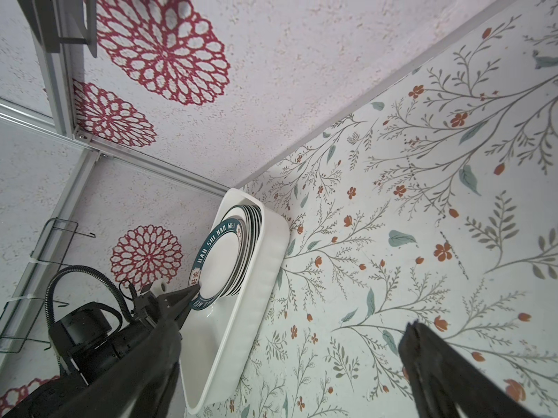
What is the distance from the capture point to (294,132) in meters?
0.516

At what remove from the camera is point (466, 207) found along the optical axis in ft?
0.667

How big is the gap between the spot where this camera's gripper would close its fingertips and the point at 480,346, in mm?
180

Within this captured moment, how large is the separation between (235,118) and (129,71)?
0.644 feet

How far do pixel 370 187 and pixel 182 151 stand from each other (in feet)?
1.725

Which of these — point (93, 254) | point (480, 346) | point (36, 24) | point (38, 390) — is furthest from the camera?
point (93, 254)

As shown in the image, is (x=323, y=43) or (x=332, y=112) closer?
(x=323, y=43)

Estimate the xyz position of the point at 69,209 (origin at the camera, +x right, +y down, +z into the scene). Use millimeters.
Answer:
(-480, -1, 579)

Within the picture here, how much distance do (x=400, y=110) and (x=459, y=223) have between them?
16.2 centimetres

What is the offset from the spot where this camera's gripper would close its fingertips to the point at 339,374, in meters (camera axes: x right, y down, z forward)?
(0.066, 0.132, 0.176)

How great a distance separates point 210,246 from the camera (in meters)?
0.559

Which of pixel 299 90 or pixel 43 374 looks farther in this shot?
pixel 43 374

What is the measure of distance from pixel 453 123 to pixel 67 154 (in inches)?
31.69

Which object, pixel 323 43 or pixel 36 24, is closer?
pixel 36 24

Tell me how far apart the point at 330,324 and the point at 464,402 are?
25.4 centimetres

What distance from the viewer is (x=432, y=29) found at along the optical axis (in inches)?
11.44

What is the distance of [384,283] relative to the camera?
0.253 m

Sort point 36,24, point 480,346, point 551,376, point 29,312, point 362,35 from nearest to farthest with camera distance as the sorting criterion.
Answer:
point 551,376, point 480,346, point 36,24, point 362,35, point 29,312

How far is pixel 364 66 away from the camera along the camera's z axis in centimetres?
35.7

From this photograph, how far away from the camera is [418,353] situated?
84 mm

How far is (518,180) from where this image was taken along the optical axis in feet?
0.584

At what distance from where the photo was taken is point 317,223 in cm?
37.4

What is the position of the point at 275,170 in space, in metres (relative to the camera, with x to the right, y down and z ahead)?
(-0.006, -0.085, 0.547)

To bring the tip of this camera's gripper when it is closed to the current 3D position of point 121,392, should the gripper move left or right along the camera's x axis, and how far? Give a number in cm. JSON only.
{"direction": "left", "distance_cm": 4.8}

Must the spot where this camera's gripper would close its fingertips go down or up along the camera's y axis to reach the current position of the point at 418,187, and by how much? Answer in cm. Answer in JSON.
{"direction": "up", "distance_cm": 7.0}

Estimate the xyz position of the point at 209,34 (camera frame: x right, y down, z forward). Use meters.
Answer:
(-0.104, -0.246, 0.354)

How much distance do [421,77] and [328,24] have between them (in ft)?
0.471
